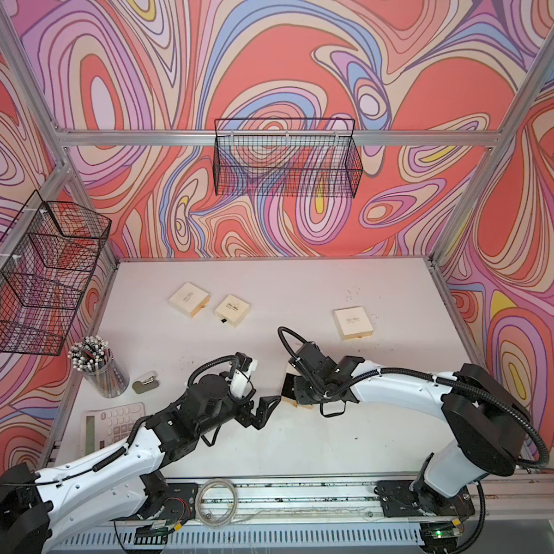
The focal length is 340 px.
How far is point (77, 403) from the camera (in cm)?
89.1
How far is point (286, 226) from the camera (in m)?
1.164
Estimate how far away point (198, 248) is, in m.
1.227
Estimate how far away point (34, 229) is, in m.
0.781
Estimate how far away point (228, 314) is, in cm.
103.0
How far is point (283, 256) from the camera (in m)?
1.262
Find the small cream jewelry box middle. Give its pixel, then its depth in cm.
(231, 310), 104.3 cm
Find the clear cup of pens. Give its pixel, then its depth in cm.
(93, 358), 77.6 cm
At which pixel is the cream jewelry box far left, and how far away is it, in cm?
(190, 298), 106.5 cm
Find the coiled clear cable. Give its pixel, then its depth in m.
(231, 490), 0.747 m
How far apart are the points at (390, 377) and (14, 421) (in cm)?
80.9
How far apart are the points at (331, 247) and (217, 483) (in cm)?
83.8
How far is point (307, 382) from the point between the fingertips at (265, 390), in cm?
10.2
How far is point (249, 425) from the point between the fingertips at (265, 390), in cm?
10.5
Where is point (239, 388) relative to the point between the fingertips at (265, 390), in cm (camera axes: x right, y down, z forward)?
-5.5, -3.1, -9.4
